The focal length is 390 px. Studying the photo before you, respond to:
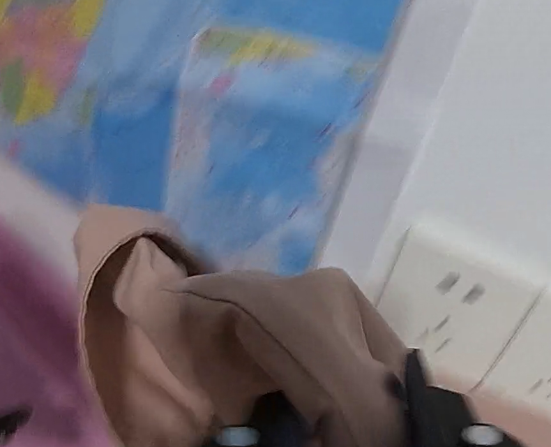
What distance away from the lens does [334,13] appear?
159mm

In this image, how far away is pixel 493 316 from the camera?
0.528 ft

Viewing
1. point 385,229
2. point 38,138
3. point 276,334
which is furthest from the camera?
point 38,138

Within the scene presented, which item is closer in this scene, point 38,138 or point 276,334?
point 276,334

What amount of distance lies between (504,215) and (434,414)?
103mm

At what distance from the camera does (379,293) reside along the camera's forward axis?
187 mm

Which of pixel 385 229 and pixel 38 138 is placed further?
pixel 38 138

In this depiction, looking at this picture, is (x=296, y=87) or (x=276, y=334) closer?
(x=276, y=334)

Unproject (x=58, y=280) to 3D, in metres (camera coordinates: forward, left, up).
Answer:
(0.358, 0.225, -0.051)

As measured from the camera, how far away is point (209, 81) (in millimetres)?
200

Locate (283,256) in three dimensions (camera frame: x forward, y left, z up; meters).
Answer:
(0.208, -0.004, -0.017)

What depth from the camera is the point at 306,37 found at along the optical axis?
0.553 feet

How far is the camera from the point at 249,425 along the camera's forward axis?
8.4 cm

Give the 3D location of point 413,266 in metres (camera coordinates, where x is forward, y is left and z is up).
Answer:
(0.175, -0.064, -0.020)

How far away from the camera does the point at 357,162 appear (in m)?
0.17

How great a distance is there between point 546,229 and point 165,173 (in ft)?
0.68

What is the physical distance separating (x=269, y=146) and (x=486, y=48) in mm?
110

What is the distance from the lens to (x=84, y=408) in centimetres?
35.6

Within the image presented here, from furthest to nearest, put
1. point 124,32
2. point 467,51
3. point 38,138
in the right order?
point 38,138, point 124,32, point 467,51

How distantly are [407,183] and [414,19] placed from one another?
7.3cm

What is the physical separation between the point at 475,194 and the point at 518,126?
3.5cm

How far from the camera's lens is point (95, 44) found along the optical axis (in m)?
0.24

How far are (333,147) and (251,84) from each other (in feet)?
0.18
